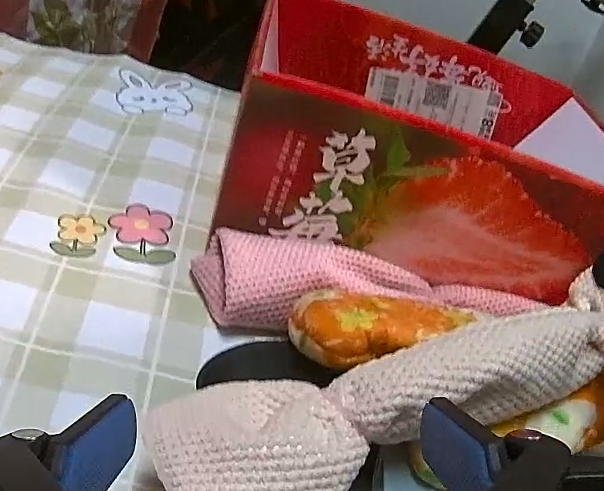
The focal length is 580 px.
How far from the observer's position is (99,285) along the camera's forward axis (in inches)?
12.48

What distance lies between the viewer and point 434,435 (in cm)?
12.6

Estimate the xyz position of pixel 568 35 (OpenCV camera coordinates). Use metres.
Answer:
(0.643, -0.508, 1.224)

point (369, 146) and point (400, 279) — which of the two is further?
point (400, 279)

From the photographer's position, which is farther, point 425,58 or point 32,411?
point 425,58

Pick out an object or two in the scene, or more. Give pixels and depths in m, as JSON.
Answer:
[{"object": "pink cloth", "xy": [279, 272], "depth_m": 0.318}, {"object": "red strawberry box", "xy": [442, 209], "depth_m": 0.330}, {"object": "twisted cream knitted cloth", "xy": [450, 373], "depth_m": 0.193}, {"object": "orange floral cloth", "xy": [364, 323], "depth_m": 0.264}]

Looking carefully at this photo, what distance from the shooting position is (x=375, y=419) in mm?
185

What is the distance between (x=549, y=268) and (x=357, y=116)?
0.546ft

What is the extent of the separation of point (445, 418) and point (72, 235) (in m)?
0.284

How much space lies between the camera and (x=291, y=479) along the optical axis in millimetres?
169

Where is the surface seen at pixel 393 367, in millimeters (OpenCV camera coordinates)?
(32, 42, 197)

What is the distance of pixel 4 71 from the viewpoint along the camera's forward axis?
475mm

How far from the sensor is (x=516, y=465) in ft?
0.285

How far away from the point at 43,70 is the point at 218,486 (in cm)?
45.9

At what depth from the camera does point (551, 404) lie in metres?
0.227

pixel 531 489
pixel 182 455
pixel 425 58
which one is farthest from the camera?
pixel 425 58

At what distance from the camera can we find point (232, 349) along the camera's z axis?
0.954ft

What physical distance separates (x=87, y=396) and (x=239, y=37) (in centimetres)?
99.9
